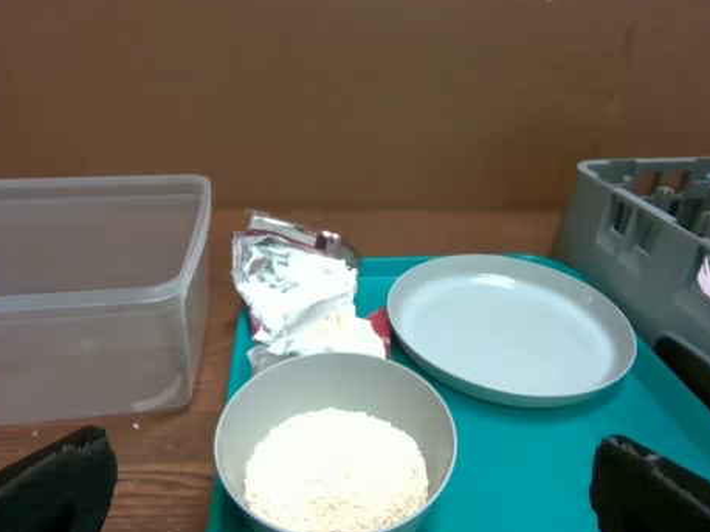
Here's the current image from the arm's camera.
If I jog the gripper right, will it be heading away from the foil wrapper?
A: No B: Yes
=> B: Yes
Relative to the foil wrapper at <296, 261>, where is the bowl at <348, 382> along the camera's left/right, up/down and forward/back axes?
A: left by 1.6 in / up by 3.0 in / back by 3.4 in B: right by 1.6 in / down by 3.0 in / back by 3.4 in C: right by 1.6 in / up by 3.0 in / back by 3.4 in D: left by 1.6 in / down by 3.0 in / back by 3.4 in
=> B: right by 1.6 in / down by 3.0 in / back by 3.4 in
